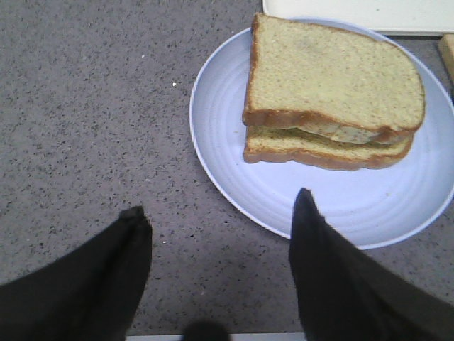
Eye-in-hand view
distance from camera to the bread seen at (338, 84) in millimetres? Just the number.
274
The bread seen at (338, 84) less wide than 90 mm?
nope
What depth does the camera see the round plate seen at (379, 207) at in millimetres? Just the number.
283
